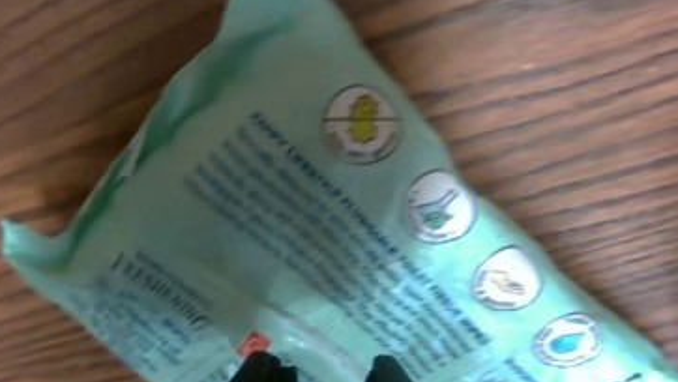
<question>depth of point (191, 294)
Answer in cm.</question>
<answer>~10.5 centimeters</answer>
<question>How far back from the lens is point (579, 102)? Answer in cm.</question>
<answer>~12.1 centimeters</answer>
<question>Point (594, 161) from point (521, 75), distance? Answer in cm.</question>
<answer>~2.4 centimeters</answer>
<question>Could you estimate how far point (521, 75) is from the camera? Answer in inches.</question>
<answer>~4.7 inches</answer>
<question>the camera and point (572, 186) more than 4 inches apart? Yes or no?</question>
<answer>yes</answer>
